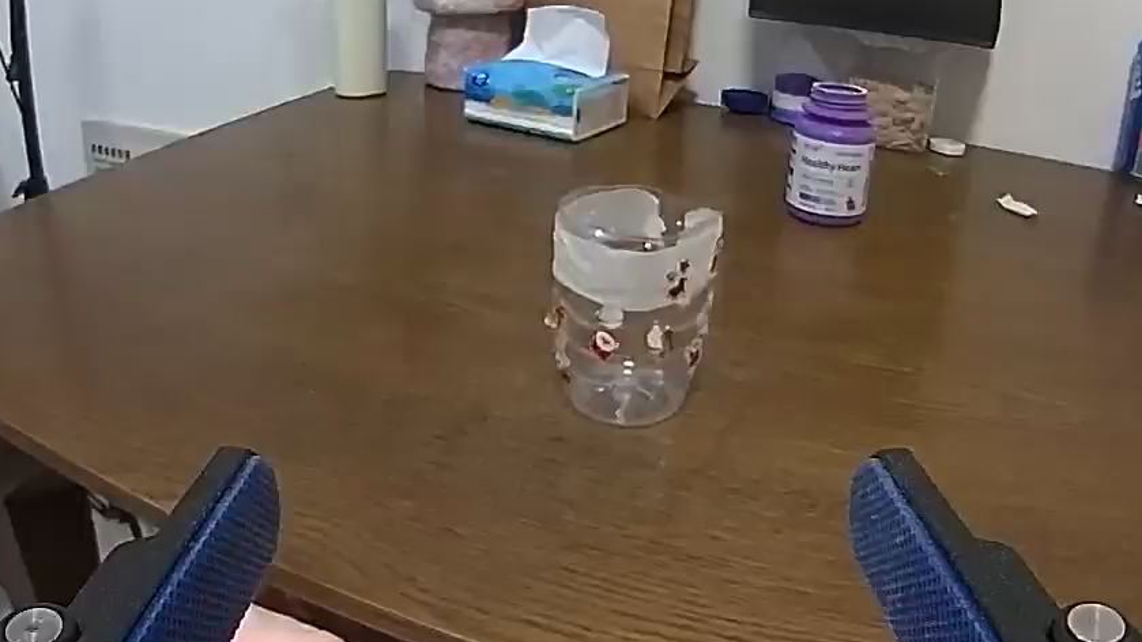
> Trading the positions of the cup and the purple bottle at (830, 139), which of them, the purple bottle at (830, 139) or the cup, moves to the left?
the purple bottle
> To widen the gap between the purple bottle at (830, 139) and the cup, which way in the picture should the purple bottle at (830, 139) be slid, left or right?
right
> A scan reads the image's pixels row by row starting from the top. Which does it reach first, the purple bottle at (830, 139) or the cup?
the purple bottle
